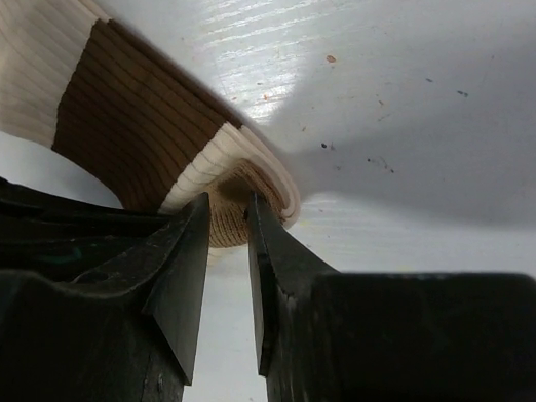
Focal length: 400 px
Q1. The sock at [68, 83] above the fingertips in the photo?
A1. yes

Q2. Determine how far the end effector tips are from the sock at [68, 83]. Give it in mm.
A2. ~92 mm

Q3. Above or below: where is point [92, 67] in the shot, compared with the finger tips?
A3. above

